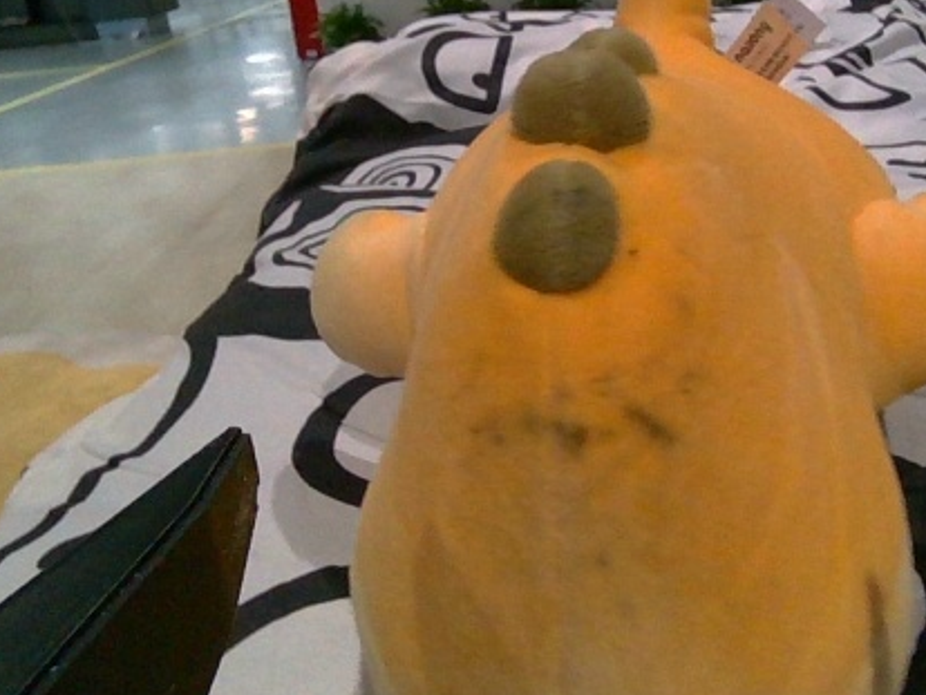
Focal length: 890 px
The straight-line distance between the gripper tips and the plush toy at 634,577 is 0.8 inches.
